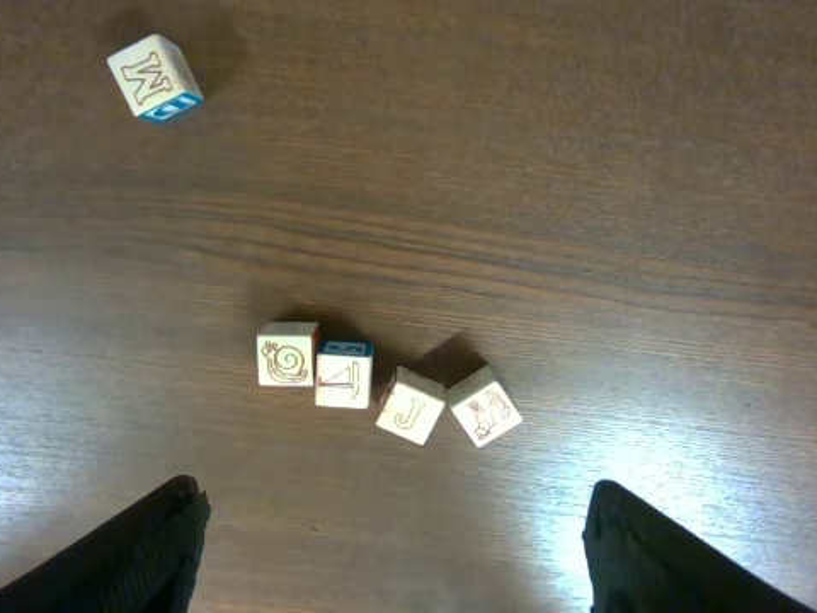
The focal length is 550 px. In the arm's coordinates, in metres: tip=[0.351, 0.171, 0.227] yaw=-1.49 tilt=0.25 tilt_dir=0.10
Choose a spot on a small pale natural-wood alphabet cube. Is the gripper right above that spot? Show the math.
Small pale natural-wood alphabet cube: pixel (414, 399)
Going straight down, the gripper lands at: (396, 292)
Gap right in the picture ≈ 0.011 m
Gap up in the picture ≈ -0.056 m
Picture right, in the arm's axes = (cos(yaw), sin(yaw)) = (cos(-1.49), sin(-1.49)) = (0.081, -0.997)
Picture up, in the arm's axes = (-sin(yaw), cos(yaw)) = (0.997, 0.081)
Move = gap right × picture right + gap up × picture up = 0.011 × (0.081, -0.997) + (-0.056) × (0.997, 0.081) = (-0.055, -0.016) m
New position = tip + move = (0.351, 0.171) + (-0.055, -0.016) = (0.296, 0.155) m
Length of the move = √((-0.055)² + (-0.016)²) = 0.057 m
Lined up (within 0.02 m)? 0.057 ≥ 0.02, so no
